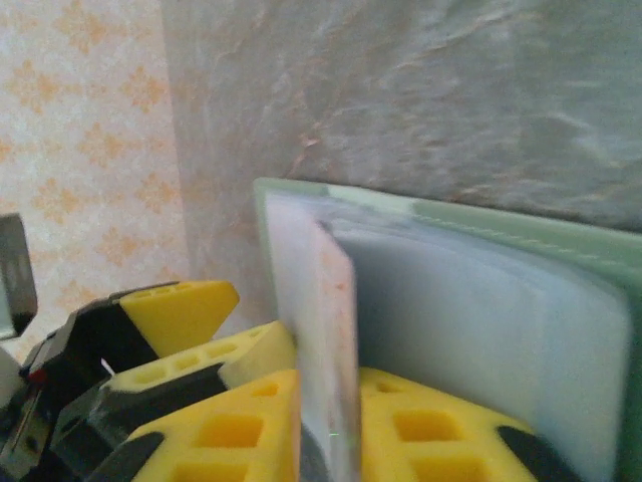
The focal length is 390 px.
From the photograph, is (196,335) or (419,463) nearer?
(419,463)

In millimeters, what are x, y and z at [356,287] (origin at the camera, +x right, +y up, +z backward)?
(8, -13, -105)

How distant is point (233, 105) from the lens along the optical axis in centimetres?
22.7

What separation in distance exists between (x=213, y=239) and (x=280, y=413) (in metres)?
0.302

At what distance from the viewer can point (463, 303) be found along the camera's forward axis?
0.073 m

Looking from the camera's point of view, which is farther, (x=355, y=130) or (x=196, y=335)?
(x=196, y=335)

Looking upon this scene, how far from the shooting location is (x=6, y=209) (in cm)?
49.3

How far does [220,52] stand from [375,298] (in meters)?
0.207

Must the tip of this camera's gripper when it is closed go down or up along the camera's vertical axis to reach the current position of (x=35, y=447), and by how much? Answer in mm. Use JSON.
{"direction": "down", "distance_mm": 33}

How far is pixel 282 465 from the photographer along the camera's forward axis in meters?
0.063

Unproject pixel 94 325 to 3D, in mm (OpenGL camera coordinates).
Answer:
(-121, -46, -205)

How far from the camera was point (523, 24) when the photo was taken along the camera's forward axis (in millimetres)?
60

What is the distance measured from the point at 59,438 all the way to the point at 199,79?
27.9 centimetres

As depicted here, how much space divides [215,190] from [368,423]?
0.272 meters

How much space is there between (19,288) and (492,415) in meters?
0.164

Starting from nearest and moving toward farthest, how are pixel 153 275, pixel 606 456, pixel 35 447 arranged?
pixel 606 456
pixel 35 447
pixel 153 275

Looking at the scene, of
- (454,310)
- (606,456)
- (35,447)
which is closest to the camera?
(606,456)

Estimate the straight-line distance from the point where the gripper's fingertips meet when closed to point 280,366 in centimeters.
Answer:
5.2

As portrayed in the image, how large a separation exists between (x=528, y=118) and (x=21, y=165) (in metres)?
0.600

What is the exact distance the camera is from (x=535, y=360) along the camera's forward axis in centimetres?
6.1

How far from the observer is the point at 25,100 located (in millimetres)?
474

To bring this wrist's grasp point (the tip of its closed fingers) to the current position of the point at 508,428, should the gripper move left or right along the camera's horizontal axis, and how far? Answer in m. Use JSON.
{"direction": "right", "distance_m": 0.029}

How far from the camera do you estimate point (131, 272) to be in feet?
1.908

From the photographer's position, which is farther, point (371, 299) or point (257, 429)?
point (371, 299)

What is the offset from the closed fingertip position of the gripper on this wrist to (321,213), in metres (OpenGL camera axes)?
(-0.001, 0.043, -0.027)

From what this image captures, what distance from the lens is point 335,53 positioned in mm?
113

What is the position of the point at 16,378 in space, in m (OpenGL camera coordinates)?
(-0.127, -0.058, -0.160)
